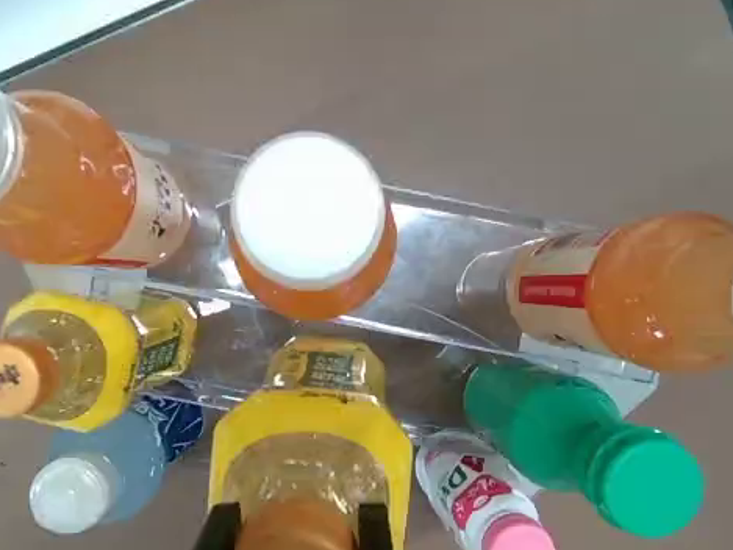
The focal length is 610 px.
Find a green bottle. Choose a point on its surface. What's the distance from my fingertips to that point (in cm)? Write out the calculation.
Where the fingertips would meet: pixel (303, 528), depth ≈ 15.6 cm
Green bottle: pixel (550, 422), depth ≈ 31.4 cm
Forward = object depth - fingertip depth = 31.4 - 15.6 = 15.8 cm
Right of the fingertips ≈ 12.0 cm
Down from the fingertips ≈ 0.1 cm
Distance = √(forward² + right² + down²) = √(15.8² + 12.0² + 0.1²) = 19.8 cm
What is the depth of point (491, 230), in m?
0.341
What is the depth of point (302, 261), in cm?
15.1
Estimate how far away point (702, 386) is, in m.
0.551
